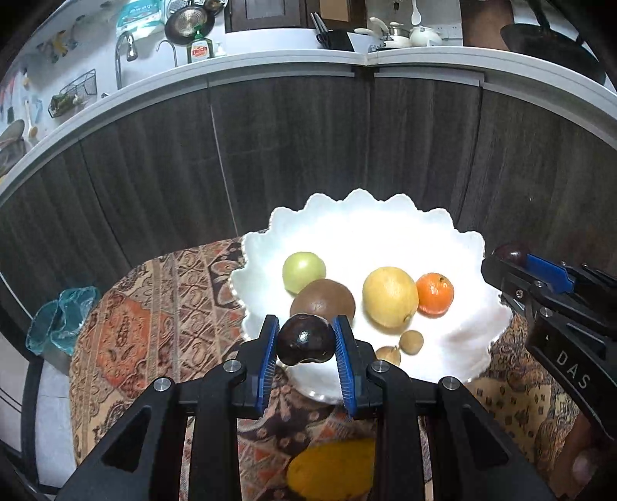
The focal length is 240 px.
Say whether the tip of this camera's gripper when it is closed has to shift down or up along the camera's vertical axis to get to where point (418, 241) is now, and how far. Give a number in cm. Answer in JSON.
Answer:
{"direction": "up", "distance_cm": 6.1}

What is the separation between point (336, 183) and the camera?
714 millimetres

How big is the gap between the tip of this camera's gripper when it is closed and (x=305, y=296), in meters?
0.07

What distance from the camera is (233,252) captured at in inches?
13.19

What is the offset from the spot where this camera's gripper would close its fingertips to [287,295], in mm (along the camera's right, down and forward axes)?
(-20, 1, 124)

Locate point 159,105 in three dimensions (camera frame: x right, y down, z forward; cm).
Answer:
(-36.1, -38.7, 40.5)

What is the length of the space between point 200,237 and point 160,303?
451 mm

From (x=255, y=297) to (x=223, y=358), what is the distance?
72mm

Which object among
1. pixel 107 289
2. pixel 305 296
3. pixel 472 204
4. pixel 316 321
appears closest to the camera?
pixel 316 321

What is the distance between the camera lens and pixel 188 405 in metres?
0.06

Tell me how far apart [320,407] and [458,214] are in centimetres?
44.1

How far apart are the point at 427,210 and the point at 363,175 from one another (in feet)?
0.96

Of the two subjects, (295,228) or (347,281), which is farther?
(295,228)

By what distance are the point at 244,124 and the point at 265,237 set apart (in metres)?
0.42

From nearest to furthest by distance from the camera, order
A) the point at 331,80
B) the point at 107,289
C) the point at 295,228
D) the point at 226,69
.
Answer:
1. the point at 295,228
2. the point at 226,69
3. the point at 331,80
4. the point at 107,289

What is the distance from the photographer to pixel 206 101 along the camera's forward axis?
45.0 cm

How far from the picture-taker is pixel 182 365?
20.3cm

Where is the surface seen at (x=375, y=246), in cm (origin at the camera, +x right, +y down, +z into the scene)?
(9.3, -2.1, 31.2)

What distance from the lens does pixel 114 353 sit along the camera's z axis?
0.20m

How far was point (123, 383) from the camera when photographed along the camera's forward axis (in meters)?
0.17

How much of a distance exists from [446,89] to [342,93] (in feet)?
1.03

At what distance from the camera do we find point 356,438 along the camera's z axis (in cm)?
15.2

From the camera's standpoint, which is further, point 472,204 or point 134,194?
point 134,194

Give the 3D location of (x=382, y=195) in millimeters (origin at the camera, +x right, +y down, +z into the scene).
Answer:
(230, -198, 671)

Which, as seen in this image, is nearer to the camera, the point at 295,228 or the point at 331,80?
the point at 295,228

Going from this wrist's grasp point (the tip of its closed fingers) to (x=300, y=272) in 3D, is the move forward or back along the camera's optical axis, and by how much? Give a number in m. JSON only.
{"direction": "forward", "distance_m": 0.106}

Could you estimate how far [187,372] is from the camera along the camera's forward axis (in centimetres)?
19.8
